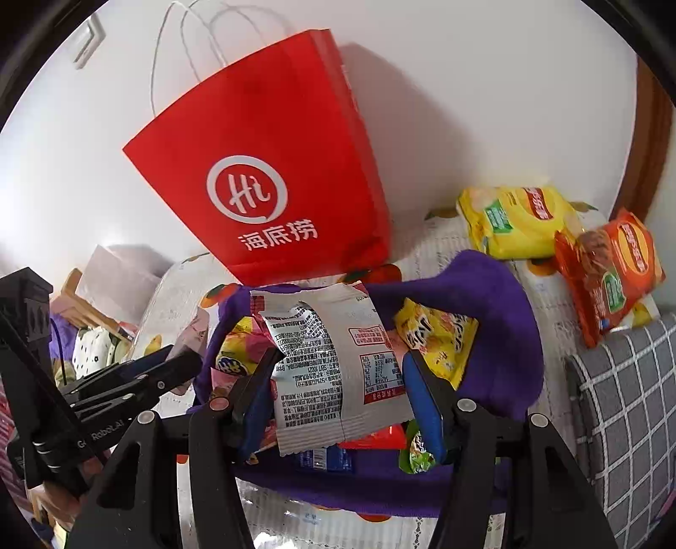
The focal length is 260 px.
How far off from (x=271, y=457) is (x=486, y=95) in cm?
46.1

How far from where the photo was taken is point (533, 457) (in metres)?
0.05

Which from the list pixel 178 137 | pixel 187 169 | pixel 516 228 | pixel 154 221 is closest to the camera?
pixel 178 137

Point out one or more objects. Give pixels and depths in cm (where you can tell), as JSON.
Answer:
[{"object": "orange chip bag", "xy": [609, 266]}, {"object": "yellow chip bag", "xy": [516, 222], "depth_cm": 24.1}, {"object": "grey checked cushion", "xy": [625, 401]}]

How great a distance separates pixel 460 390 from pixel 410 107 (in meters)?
0.31

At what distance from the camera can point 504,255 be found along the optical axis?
24.9 centimetres

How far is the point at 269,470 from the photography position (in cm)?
18.6

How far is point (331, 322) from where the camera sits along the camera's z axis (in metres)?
0.12

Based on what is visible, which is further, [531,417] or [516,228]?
[516,228]

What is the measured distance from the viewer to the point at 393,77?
0.22 m

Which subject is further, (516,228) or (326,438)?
(516,228)

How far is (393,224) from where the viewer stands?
0.36 meters

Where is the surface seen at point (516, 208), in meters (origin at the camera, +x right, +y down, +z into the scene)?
(0.203, -0.092, 0.246)

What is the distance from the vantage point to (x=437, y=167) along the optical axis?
0.31 m

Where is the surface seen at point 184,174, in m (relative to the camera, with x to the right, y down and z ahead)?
(-0.158, -0.112, 0.206)

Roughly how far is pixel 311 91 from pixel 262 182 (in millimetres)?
97

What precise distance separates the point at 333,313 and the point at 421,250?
0.23 m

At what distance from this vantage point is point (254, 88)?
0.14m
